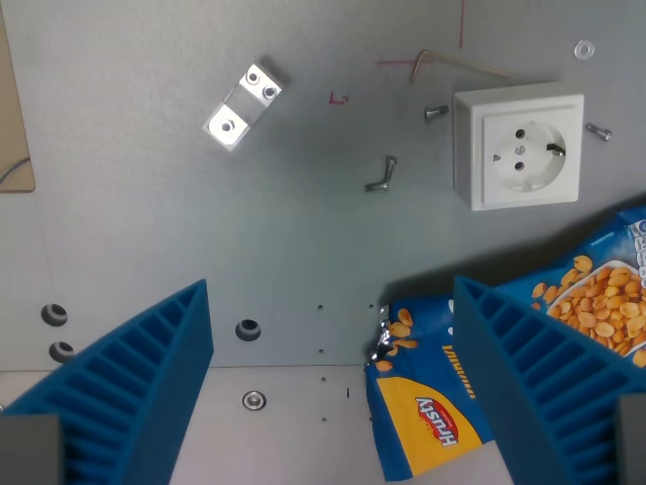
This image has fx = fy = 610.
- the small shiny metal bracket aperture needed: 2.3 cm
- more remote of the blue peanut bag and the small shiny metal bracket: the blue peanut bag
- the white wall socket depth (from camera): 36.7 cm
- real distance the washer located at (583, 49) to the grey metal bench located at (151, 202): 29.8 cm
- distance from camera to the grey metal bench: 42.3 cm
